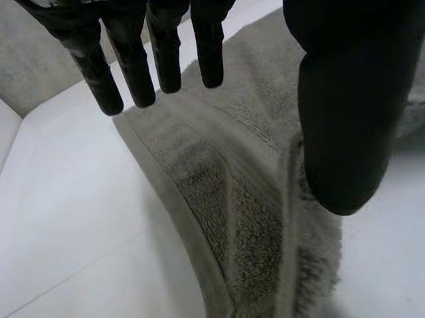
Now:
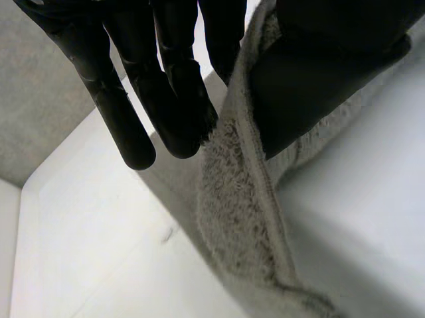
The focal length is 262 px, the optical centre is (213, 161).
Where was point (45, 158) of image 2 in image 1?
[57, 93]
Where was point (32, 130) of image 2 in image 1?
[51, 58]
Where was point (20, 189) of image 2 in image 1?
[21, 118]
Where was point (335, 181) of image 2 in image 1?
out of view
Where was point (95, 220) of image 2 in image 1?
[95, 180]
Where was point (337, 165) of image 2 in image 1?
out of view
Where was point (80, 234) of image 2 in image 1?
[73, 191]
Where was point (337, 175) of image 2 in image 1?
out of view
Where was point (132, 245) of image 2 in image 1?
[136, 229]
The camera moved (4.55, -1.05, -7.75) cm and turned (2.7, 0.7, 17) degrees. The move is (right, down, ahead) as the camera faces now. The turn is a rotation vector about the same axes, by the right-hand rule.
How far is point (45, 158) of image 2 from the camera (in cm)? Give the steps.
Same point in image 1: (57, 93)
Lens distortion: small
With the camera's turn undone = (57, 93) rotated by (-2.7, -0.7, -17) degrees = (42, 154)
Disparity in y = 154 - 158 = -4 px, too small to triangulate
Estimated depth ≈ 70.5 cm
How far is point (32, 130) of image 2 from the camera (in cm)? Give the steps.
Same point in image 1: (51, 58)
Lens distortion: small
With the camera's turn undone = (51, 58) rotated by (-2.7, -0.7, -17) degrees = (27, 123)
Disparity in y = 123 - 130 = -7 px, too small to triangulate
Estimated depth ≈ 66.5 cm
